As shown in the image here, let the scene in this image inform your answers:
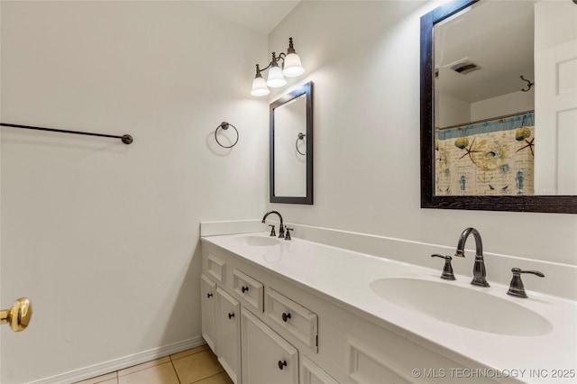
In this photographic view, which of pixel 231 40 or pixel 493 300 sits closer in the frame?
pixel 493 300

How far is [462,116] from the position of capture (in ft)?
3.39

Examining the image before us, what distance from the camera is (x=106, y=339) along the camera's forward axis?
1.67 meters

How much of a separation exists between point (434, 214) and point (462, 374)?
0.71 metres

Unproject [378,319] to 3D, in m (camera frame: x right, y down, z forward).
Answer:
(0.22, 0.32, 0.67)

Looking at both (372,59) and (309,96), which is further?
(309,96)

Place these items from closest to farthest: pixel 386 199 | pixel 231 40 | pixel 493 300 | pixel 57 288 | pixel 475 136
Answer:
pixel 493 300 → pixel 475 136 → pixel 386 199 → pixel 57 288 → pixel 231 40

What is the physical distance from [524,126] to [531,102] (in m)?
0.08

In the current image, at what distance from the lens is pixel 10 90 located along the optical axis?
4.75 feet

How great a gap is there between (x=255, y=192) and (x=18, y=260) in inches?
58.0

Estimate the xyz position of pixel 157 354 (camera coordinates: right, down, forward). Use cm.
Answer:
(-89, 110, 181)

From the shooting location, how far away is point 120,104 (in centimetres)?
172

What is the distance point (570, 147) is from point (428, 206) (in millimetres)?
457

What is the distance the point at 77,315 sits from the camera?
63.0 inches

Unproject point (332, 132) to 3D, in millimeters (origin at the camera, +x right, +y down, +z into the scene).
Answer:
(268, -362, 1639)

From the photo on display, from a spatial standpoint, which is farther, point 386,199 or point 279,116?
point 279,116

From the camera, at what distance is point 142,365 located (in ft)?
5.71

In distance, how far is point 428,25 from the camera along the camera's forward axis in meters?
1.13

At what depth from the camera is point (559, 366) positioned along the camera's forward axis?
48 cm

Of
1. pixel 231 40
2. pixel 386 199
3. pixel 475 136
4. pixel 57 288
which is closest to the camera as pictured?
pixel 475 136

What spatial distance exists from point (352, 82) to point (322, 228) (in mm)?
876

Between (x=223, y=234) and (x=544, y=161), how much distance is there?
1823 millimetres

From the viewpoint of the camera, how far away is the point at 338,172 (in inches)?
62.5
